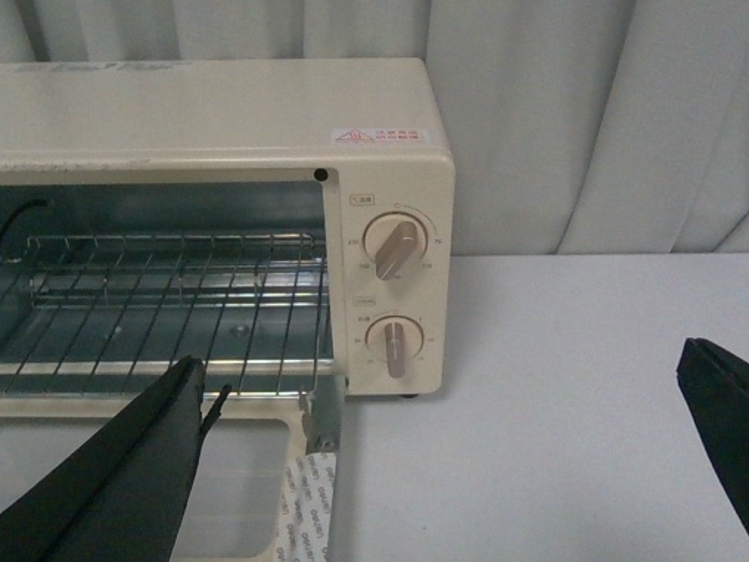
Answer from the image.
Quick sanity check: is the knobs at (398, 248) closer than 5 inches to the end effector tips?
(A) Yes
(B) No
B
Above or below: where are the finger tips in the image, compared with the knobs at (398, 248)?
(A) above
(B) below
B
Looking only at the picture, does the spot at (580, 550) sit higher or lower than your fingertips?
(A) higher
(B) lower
B
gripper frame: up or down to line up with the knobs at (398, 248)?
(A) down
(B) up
A
